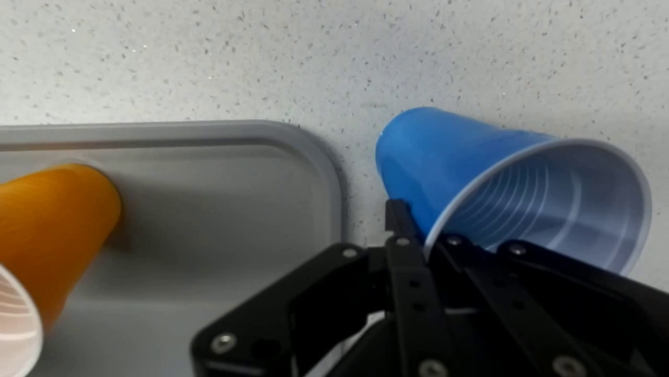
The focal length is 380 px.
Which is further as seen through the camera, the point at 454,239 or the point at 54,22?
the point at 54,22

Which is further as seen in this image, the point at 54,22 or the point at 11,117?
the point at 11,117

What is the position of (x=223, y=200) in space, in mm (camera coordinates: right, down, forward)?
(-83, 12, 278)

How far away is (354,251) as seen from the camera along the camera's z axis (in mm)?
122

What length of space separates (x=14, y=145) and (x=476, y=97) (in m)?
0.307

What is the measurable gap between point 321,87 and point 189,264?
0.170 m

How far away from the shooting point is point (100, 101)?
24.6 centimetres

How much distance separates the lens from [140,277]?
11.77 inches

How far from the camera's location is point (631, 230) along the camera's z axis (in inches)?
6.04

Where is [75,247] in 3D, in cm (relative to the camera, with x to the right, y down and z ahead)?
(-14.2, 3.4, 20.6)

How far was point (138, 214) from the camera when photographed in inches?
10.92

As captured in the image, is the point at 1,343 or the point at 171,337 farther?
the point at 171,337

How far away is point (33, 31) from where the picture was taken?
0.227 m

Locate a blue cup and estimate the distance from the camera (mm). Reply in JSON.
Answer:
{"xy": [443, 152], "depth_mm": 158}

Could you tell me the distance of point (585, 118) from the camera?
27.5cm

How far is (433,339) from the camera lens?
78 mm

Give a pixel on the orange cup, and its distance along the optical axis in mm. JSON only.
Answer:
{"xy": [62, 225], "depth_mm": 203}

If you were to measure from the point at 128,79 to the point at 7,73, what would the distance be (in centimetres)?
7.2

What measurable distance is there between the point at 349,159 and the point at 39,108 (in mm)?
204
